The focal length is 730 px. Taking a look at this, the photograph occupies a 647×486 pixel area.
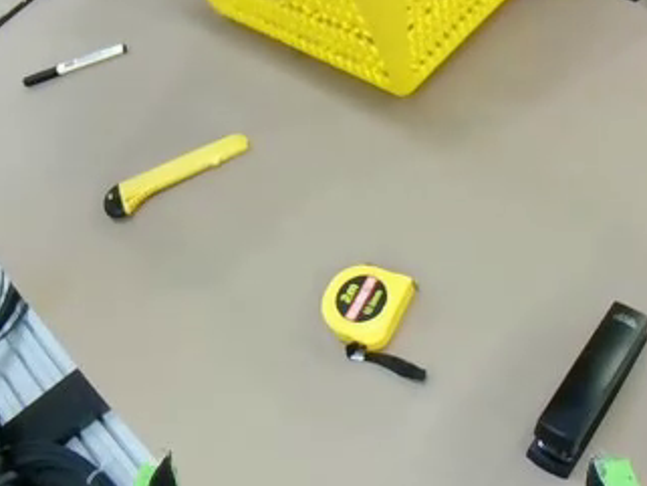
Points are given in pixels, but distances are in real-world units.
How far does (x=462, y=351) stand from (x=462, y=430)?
0.058 meters

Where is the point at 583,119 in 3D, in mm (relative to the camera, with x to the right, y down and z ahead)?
(218, -104, 585)

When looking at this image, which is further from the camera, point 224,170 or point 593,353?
point 224,170

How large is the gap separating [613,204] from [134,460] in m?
0.505

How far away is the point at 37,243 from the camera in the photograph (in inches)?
26.73

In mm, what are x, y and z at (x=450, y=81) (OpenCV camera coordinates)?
(114, -146, 645)

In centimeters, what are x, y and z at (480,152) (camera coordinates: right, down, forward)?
(13.0, -7.6, 59.6)

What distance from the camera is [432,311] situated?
53.1 cm

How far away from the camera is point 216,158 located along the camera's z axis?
66.0 centimetres

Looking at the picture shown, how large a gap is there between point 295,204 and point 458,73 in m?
0.193

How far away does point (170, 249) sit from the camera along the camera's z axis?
628mm

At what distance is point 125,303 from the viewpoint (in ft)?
2.002

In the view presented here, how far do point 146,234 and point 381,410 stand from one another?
0.275m

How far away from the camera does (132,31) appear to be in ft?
2.684

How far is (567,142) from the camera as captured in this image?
57.9 cm

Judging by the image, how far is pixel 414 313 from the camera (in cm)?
53.5

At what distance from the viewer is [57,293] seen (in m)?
0.638

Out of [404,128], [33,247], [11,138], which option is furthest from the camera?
[11,138]

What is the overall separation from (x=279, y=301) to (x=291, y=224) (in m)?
0.070

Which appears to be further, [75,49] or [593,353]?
[75,49]

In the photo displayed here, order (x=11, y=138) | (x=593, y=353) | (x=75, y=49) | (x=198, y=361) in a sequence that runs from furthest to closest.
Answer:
(x=75, y=49) → (x=11, y=138) → (x=198, y=361) → (x=593, y=353)

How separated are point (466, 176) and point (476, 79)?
0.355ft

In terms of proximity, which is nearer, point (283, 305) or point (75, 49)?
point (283, 305)
